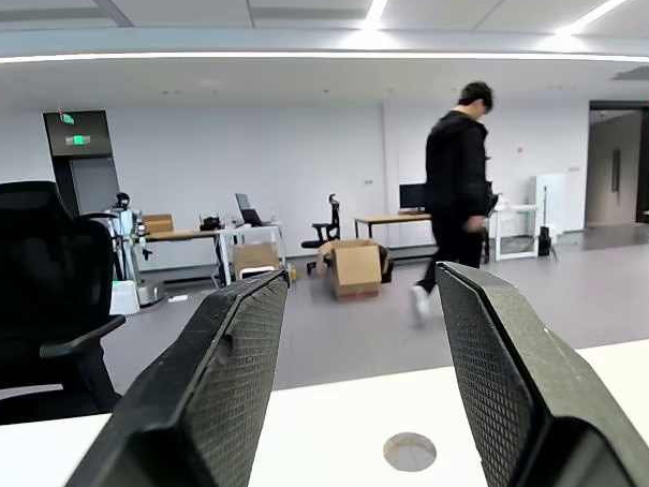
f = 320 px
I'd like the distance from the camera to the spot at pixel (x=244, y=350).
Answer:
The spot at pixel (x=244, y=350) sits about 70mm away.
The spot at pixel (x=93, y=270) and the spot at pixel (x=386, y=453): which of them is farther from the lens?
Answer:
Probably the spot at pixel (x=93, y=270).
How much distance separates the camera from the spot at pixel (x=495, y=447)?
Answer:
Somewhere near 61mm.
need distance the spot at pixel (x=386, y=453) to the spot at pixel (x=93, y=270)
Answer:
It comes to 1047mm.
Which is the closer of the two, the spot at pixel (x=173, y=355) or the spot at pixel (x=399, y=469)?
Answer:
The spot at pixel (x=173, y=355) sits closer.
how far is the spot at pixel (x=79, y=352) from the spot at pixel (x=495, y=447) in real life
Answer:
Best guess: 1106mm.
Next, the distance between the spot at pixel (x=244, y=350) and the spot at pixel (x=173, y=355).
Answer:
Somewhere around 15mm.
